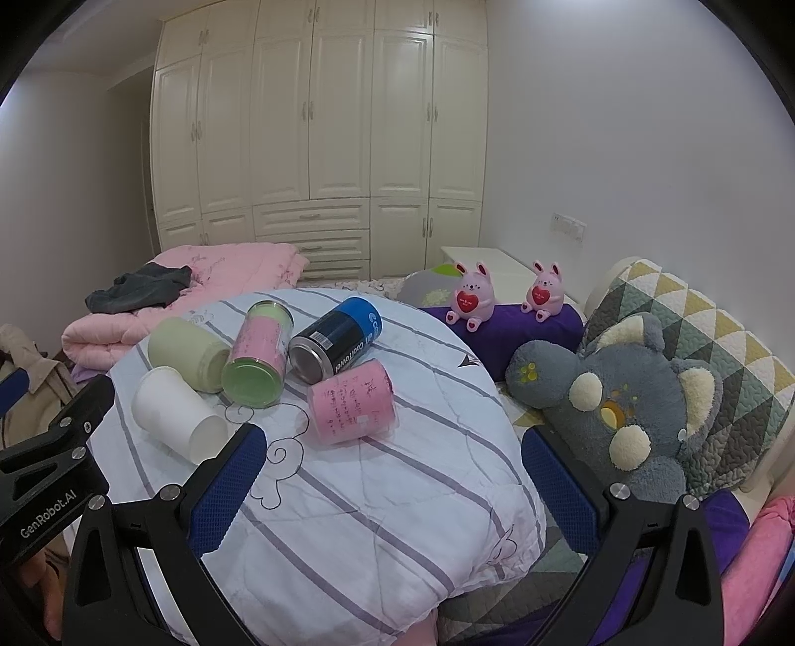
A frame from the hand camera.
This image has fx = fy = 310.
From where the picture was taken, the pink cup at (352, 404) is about 23.6 cm away.
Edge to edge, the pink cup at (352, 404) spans 6.8 cm.
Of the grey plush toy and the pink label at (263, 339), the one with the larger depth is the grey plush toy.
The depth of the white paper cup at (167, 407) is 20.5 cm.
